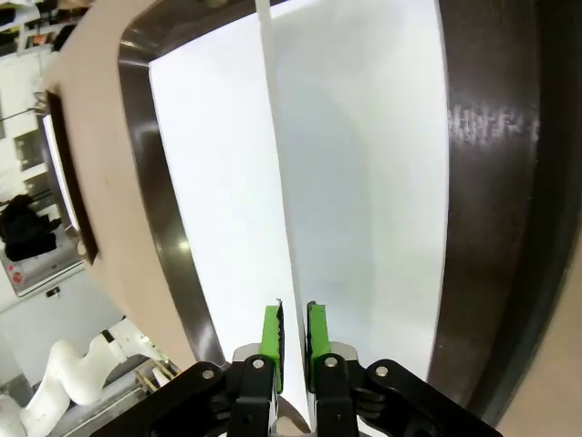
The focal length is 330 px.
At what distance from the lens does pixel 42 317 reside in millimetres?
3505

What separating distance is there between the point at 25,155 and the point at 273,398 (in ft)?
14.852

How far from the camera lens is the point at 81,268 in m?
3.921

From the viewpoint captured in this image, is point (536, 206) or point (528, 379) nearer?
point (536, 206)

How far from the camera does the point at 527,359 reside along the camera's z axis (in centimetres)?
11.3

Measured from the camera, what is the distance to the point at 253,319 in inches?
10.06

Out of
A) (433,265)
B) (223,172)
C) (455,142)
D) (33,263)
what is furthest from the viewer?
(33,263)

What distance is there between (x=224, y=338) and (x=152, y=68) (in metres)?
0.255

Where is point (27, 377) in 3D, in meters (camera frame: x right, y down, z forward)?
(-3.890, 2.297, 3.271)

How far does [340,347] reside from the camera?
11.6cm

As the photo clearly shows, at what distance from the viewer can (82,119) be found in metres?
0.412

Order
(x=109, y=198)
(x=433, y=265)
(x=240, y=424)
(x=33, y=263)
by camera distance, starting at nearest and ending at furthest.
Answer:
(x=240, y=424) < (x=433, y=265) < (x=109, y=198) < (x=33, y=263)

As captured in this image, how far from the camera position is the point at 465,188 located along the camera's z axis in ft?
0.370

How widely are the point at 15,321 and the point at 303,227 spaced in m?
5.028

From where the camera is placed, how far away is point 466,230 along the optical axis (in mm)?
118

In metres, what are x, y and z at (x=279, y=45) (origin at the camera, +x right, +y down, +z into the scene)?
(-0.005, -0.083, 0.143)

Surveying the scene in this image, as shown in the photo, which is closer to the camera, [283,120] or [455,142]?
[455,142]

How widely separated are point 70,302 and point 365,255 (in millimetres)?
4970

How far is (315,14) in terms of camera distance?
0.124 m

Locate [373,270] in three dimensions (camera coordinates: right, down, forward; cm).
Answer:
(4.1, 2.5, 15.8)

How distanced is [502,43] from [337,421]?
128 mm

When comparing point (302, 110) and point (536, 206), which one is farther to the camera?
point (302, 110)

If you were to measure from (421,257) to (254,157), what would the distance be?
0.343 feet
